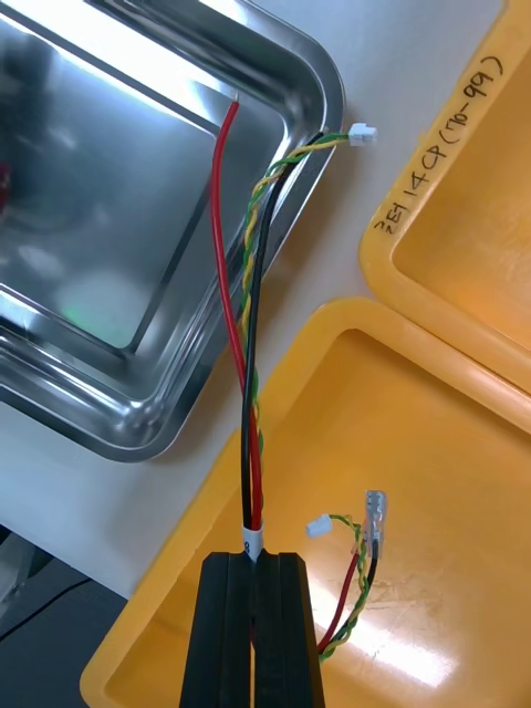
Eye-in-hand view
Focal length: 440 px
Question: Given the point at (93, 492) and the point at (163, 127), return the one farther from the camera. Format: JSON
Answer: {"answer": "point at (93, 492)"}

Question: Given the point at (476, 582) and the point at (91, 69), return the one farther from the camera. Format: JSON
Answer: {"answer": "point at (476, 582)"}

Question: Given the point at (352, 44) and the point at (193, 587), return the one farther from the camera. Format: JSON
Answer: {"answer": "point at (193, 587)"}

